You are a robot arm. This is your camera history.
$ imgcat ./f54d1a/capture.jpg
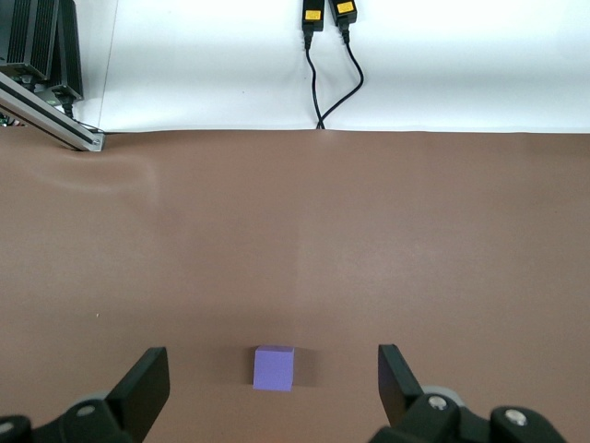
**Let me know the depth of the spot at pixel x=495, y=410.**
~10.0 cm.

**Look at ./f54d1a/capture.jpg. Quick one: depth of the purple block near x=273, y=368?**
~56.9 cm.

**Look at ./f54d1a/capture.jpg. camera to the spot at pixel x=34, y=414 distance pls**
~63.8 cm.

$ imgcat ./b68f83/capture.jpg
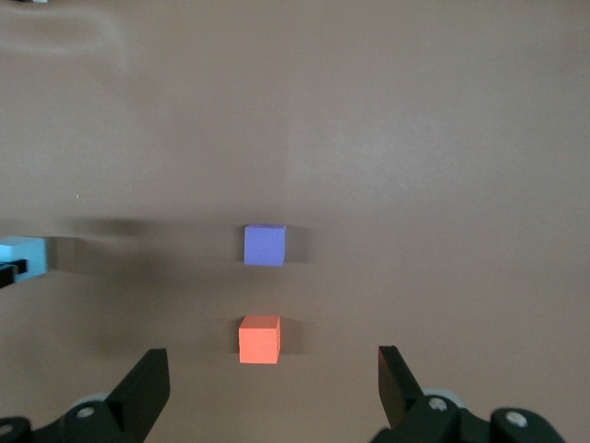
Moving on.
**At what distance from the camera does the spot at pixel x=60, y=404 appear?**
~67.5 cm.

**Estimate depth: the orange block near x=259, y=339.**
~58.2 cm.

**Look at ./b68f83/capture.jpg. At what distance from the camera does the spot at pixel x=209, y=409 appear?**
~66.3 cm.

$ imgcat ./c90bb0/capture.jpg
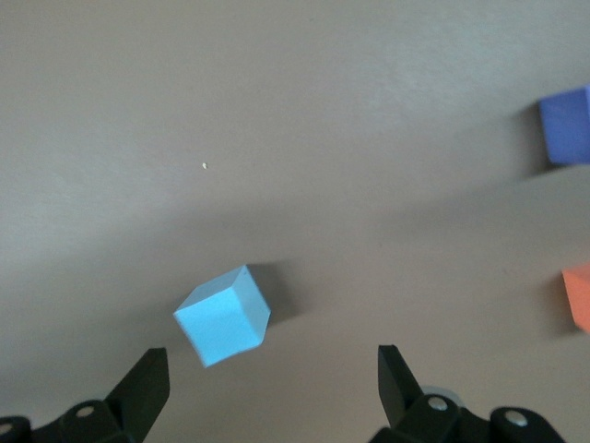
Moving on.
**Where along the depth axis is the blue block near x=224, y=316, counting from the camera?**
~31.2 cm.

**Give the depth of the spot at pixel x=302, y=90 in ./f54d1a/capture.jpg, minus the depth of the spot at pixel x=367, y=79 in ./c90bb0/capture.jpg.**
40.0 cm.

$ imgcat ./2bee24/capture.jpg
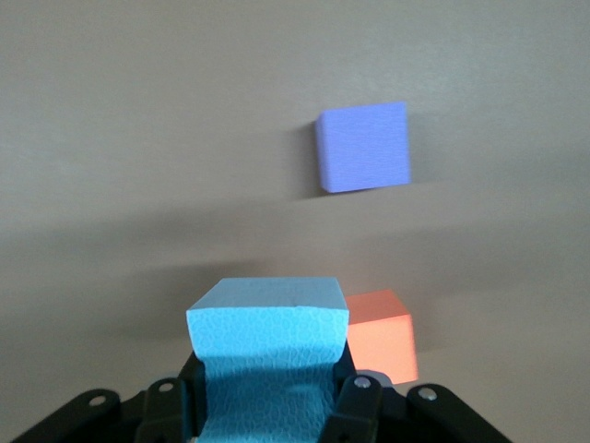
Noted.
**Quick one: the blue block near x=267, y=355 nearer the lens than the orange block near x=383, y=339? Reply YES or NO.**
YES.

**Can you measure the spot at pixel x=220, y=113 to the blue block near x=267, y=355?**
~22.8 cm.

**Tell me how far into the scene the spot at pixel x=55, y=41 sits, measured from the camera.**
~28.8 cm.

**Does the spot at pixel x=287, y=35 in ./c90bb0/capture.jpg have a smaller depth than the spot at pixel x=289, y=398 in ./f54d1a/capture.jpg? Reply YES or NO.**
YES.

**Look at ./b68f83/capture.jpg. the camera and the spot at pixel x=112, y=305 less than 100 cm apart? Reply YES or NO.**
YES.

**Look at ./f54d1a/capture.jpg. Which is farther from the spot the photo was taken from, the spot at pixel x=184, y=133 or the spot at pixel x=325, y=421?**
The spot at pixel x=184, y=133.

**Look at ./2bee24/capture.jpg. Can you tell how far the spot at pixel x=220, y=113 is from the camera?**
~30.2 cm.

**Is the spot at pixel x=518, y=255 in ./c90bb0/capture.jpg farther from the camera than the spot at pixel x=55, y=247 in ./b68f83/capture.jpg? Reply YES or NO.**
NO.

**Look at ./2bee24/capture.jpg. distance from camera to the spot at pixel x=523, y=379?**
~35.7 cm.

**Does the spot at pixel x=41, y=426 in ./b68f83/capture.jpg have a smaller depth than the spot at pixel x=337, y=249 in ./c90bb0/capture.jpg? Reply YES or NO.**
NO.

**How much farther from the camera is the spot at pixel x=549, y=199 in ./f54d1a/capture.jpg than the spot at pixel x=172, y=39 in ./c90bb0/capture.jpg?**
32.4 cm.

